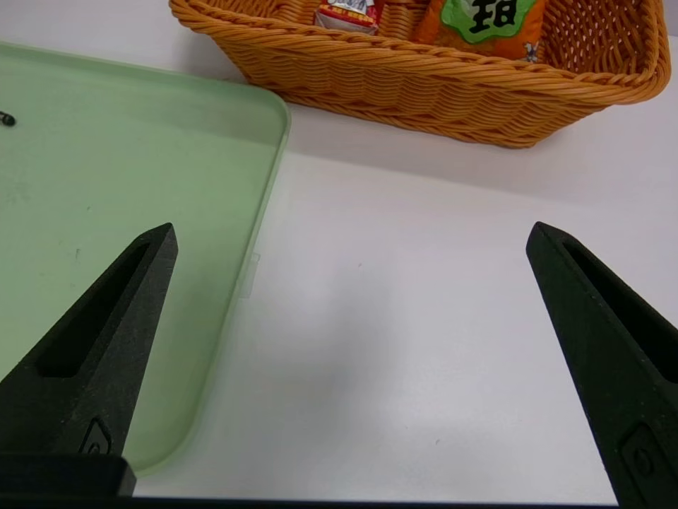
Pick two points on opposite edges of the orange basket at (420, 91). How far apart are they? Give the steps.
Physical size ≈ 26.0 cm
Edge pixels: (243, 73), (669, 73)
Apparent size = 669 - 243 = 426 px
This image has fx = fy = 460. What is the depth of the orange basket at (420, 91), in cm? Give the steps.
Distance from the camera = focal length · physical size / apparent size = 460 · 26.0 / 426 = 28.1 cm
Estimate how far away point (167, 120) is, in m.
0.337
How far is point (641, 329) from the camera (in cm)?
8.5
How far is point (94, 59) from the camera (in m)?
0.351
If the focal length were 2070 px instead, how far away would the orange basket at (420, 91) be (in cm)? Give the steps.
Distance from the camera = focal length · physical size / apparent size = 2070 · 26.0 / 426 = 126.3 cm
